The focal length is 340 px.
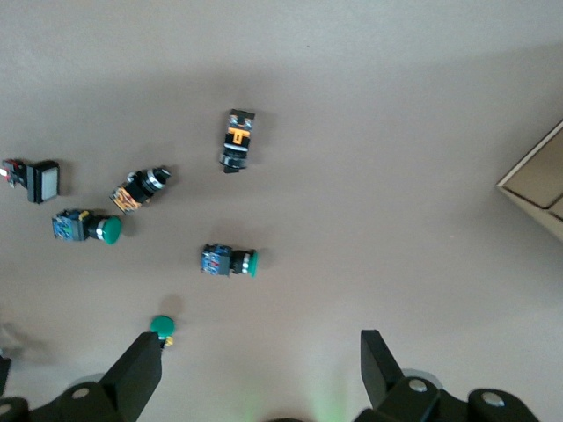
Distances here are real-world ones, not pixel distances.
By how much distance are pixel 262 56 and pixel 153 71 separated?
0.426ft

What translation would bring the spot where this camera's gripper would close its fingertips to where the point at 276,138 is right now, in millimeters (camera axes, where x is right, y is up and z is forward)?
(2, 154, 272)

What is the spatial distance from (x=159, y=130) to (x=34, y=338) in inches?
17.00

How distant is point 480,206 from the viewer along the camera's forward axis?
1.586ft

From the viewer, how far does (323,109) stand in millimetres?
422

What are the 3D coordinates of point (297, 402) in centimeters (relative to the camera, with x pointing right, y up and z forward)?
(2.7, -36.5, 65.0)

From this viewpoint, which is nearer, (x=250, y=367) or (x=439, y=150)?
(x=439, y=150)

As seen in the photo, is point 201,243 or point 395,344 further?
point 395,344

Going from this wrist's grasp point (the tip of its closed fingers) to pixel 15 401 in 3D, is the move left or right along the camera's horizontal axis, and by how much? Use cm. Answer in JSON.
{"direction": "left", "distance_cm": 6.8}

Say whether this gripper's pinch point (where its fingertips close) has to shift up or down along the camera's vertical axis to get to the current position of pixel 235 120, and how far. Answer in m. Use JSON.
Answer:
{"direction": "up", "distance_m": 0.167}

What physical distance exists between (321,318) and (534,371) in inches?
16.88

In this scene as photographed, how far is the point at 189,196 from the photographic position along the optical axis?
0.466m

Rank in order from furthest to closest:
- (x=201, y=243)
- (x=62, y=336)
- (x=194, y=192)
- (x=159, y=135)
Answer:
(x=62, y=336)
(x=201, y=243)
(x=194, y=192)
(x=159, y=135)

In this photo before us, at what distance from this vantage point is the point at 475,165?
458mm

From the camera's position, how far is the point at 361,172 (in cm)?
45.8

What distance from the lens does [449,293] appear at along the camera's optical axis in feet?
1.799

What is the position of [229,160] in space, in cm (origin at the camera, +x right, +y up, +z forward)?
(-6.6, 6.4, 41.6)

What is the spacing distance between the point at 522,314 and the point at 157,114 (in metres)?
0.651

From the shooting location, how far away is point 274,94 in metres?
0.413

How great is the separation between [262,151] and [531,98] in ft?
1.130

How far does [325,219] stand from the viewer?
0.486 metres

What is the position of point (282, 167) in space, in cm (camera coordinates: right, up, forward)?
(-0.1, 6.0, 45.2)

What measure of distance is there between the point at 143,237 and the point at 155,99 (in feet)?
0.644

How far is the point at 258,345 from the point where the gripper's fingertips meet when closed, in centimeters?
45.7

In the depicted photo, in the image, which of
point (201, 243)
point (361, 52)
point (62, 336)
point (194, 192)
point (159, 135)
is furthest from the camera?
point (62, 336)

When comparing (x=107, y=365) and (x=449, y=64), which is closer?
(x=449, y=64)

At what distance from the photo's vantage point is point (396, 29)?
0.386 m
